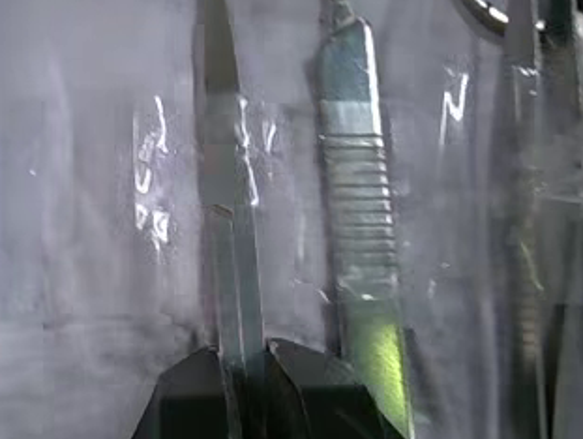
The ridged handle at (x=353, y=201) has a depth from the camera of 11.3 cm.
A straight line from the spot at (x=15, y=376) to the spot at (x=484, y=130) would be 7.9 cm long.
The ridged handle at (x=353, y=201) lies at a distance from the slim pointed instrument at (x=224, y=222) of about 2.0 cm.
